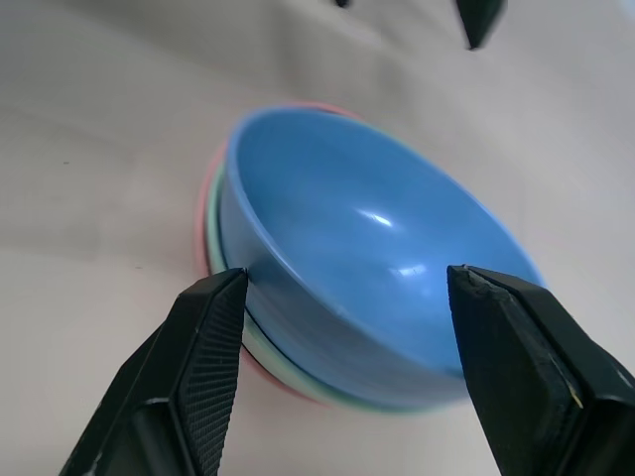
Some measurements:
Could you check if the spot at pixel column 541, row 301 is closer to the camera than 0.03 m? no
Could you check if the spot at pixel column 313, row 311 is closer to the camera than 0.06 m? no
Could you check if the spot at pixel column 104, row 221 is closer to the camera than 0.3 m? yes
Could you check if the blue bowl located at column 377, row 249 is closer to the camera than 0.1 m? no
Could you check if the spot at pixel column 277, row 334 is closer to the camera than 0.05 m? no
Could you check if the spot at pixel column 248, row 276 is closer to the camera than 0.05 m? no
